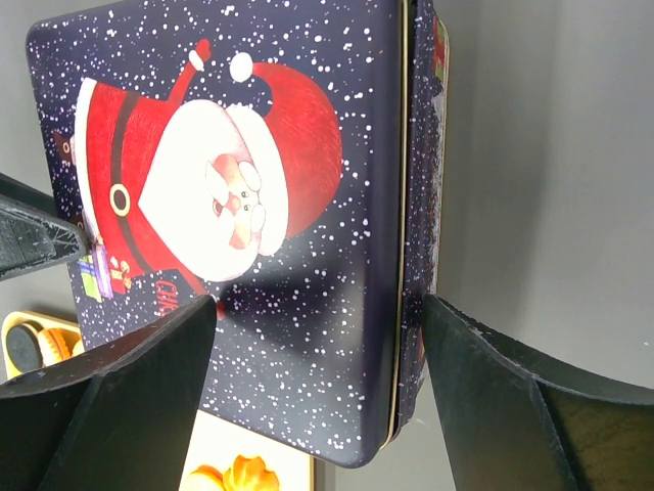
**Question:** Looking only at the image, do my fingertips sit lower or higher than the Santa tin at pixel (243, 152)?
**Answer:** lower

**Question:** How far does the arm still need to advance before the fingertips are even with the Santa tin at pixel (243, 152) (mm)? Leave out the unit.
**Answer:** 32

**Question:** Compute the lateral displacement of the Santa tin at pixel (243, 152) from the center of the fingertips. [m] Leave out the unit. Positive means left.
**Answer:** +0.024

